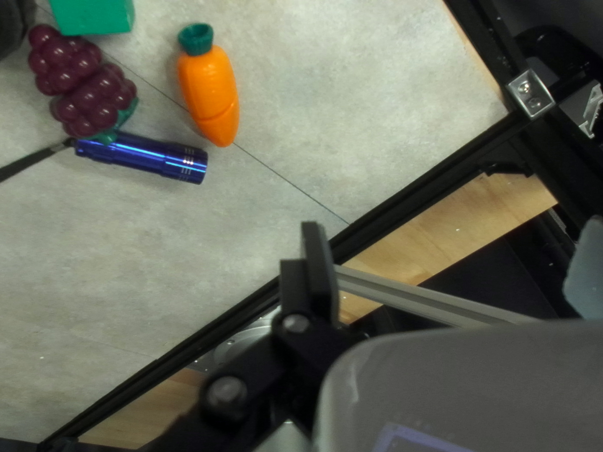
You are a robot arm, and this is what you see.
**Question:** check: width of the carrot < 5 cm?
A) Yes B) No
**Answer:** A) Yes

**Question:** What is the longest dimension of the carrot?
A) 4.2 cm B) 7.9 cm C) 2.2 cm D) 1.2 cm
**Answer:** B) 7.9 cm

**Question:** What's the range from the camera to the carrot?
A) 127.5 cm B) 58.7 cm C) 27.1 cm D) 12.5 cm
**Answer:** C) 27.1 cm

